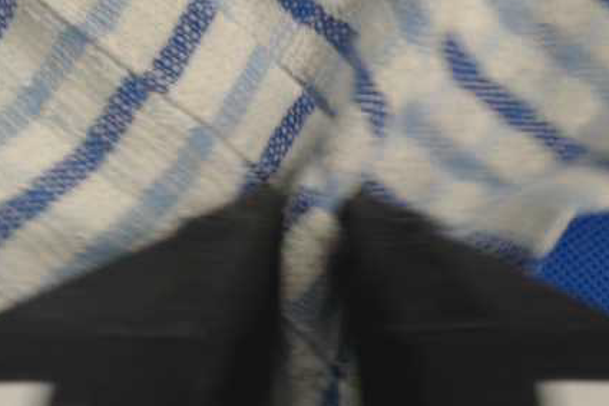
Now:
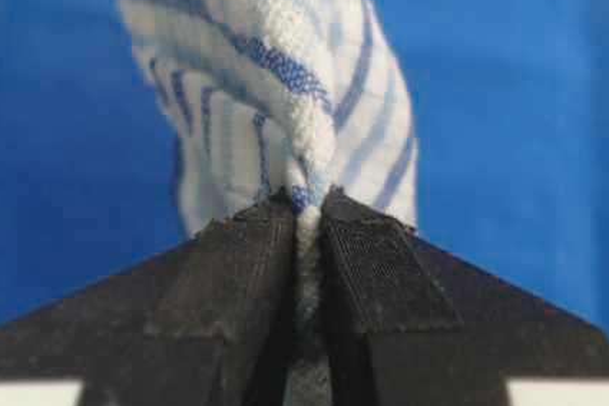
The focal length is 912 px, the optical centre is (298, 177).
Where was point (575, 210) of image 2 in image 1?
out of view
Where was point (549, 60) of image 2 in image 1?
out of view
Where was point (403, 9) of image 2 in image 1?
out of view
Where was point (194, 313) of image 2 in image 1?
on the gripper
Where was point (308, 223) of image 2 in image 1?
moved
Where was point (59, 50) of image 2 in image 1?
out of view
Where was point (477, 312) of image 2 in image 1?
on the gripper
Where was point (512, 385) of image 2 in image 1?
on the gripper
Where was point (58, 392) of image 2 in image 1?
on the gripper
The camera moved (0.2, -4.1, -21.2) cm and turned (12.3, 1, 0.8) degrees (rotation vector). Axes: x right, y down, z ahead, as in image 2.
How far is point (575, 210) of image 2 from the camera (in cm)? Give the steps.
Same point in image 1: out of view, so can't triangulate
Depth ≈ 38.9 cm
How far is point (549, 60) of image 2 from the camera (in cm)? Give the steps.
Same point in image 1: out of view, so can't triangulate
Depth ≈ 41.3 cm
